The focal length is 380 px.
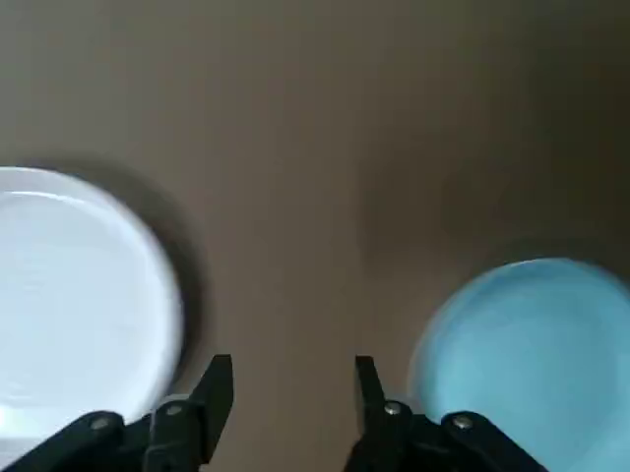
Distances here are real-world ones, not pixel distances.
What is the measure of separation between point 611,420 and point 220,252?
0.312 m

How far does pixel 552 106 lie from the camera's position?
279 mm

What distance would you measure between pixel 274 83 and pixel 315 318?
0.533 feet

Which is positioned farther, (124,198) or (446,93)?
(446,93)

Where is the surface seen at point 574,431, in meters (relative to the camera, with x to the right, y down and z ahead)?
(0.190, 0.143, 0.279)

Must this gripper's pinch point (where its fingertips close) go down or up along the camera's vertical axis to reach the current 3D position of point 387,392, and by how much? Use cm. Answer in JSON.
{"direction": "down", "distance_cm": 5.4}

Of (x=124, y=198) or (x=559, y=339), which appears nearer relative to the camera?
(x=124, y=198)

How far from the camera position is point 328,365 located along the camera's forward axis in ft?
0.858

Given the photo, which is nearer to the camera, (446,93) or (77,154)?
(77,154)

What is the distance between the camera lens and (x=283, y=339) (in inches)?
10.17

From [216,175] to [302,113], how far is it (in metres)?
0.072

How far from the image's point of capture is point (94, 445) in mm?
93

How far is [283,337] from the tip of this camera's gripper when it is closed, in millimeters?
104

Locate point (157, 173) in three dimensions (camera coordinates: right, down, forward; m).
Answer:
(-0.105, -0.042, 0.250)

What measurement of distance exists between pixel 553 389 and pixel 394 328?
13.0 centimetres

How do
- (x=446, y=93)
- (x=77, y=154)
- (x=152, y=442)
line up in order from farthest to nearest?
(x=446, y=93), (x=77, y=154), (x=152, y=442)

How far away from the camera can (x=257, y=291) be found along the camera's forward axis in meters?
0.257

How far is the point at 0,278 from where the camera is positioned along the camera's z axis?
0.782ft

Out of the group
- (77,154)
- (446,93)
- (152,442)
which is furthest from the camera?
(446,93)

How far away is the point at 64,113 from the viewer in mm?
243

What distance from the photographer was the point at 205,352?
0.253m

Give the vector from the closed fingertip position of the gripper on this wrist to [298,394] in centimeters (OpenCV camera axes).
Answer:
(-0.3, 5.3, 10.4)

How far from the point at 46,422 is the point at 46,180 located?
0.153 metres

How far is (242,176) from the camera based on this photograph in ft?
0.838

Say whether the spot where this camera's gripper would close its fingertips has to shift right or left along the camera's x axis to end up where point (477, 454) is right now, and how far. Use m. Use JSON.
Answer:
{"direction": "right", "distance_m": 0.046}

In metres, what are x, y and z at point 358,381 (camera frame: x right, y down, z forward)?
(0.014, 0.049, 0.129)

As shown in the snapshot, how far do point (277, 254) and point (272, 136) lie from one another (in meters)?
0.080
